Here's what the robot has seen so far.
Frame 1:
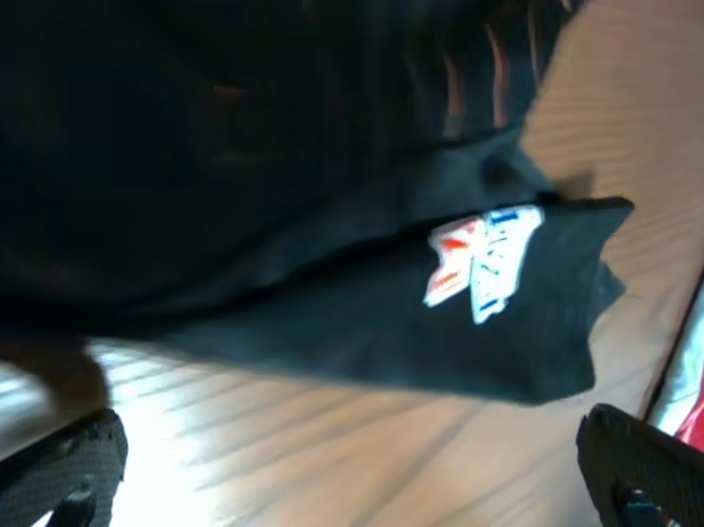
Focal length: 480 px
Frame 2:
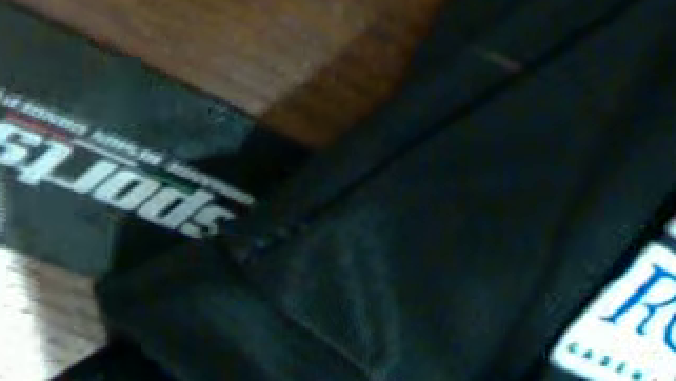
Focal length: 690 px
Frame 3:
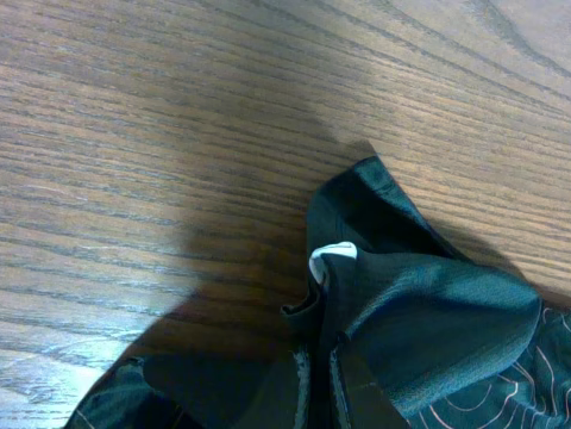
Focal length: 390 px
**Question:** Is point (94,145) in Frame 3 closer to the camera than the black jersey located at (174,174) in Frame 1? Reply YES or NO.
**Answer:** NO

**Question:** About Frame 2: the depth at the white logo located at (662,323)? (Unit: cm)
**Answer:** about 9.8 cm

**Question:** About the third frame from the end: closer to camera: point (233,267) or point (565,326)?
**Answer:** point (233,267)

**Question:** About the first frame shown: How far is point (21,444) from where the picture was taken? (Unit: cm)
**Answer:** about 9.2 cm

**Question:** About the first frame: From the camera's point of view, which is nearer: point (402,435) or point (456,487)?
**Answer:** point (402,435)

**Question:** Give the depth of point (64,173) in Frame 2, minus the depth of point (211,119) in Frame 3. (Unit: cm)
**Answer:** -10.6 cm

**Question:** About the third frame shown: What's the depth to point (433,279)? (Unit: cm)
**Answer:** about 20.0 cm

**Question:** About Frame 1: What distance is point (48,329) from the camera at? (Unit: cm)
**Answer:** about 9.0 cm

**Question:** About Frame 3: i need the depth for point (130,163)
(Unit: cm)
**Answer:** about 18.6 cm

